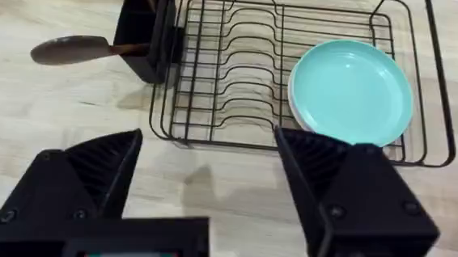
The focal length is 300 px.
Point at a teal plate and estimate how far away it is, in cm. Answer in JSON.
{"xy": [350, 94], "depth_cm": 45.8}
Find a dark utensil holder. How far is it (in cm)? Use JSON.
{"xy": [146, 26], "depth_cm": 45.5}
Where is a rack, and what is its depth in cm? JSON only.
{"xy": [250, 26], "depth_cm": 54.9}
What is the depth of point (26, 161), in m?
0.472
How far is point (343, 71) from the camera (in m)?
0.469
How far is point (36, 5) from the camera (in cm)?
56.7
